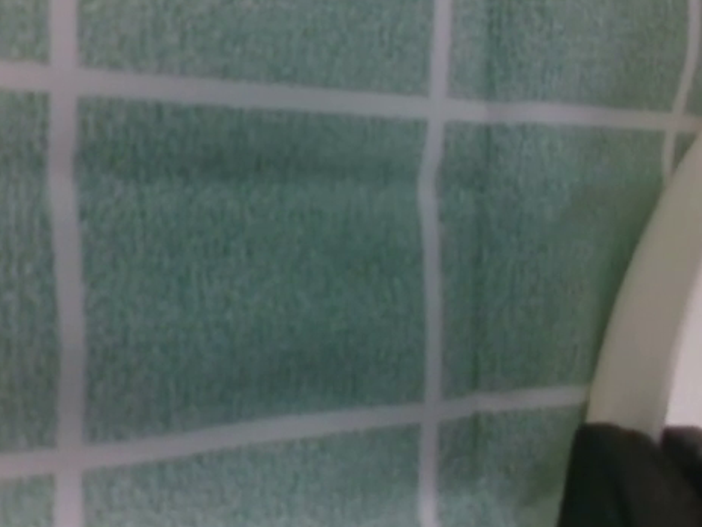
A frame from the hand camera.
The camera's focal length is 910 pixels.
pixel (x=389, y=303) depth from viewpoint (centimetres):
11.1
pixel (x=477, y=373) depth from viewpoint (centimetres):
12.1
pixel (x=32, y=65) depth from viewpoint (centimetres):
8.7
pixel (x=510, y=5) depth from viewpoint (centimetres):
11.7
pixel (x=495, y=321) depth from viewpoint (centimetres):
12.1
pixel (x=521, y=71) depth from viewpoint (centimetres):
11.9
